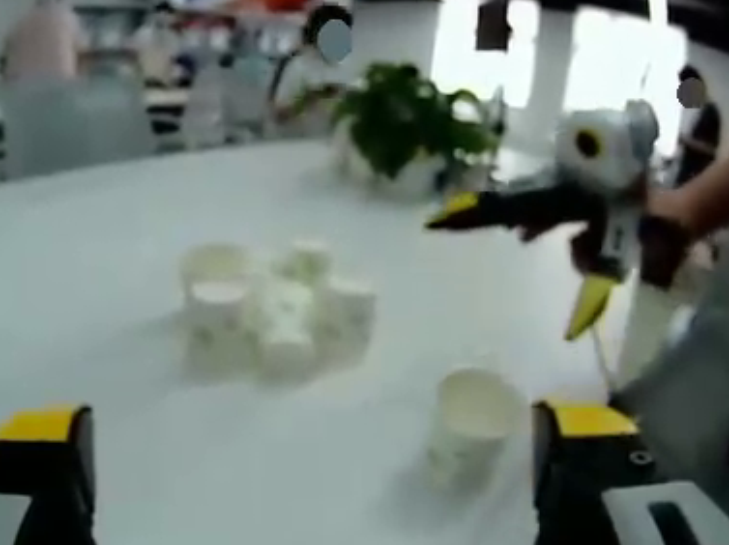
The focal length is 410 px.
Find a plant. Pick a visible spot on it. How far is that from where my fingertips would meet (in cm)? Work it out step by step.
Where the fingertips would meet: pixel (296, 393), depth ~ 12.4 cm
Plant: pixel (405, 120), depth ~ 80.5 cm
Ahead = object depth - fingertip depth = 80.5 - 12.4 = 68.1 cm
Right of the fingertips ~ 20.9 cm
Down from the fingertips ~ -28.2 cm
Distance = sqrt(ahead**2 + right**2 + down**2) = sqrt(68.1**2 + 20.9**2 + (-28.2)**2) = 76.6 cm
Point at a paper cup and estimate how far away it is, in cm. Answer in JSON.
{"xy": [482, 410], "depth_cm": 24.9}
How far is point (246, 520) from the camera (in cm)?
23.8
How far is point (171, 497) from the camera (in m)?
0.246
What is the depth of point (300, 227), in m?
0.746
